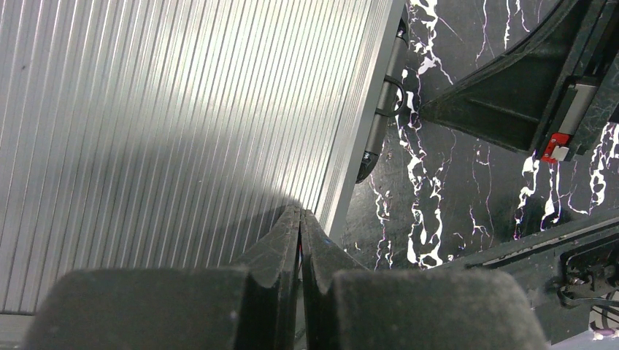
[request] Estimate how far from the lens the red-and-white tag at pixel (556, 149) is.
[reply] I'd say 0.185 meters.
[request] Can you tell how far the spot at (424, 236) is from the camera?
[reply] The camera is 0.299 meters from the spot at (424, 236).
[request] depth check: the spot at (117, 77) vs the spot at (254, 269), which is farther
[reply] Probably the spot at (117, 77).
[request] Give the depth of the spot at (131, 216) relative to the camera.
[reply] The spot at (131, 216) sits about 0.128 meters away.
[request] What depth would a depth sensor at the camera report for the spot at (586, 289)?
[reply] Around 0.371 meters.
[request] Are the camera and the spot at (186, 173) separated by more than 0.2 meters?
[reply] No.
[request] What's the distance to the spot at (606, 219) from the camera position?
[reply] 0.376 meters from the camera.
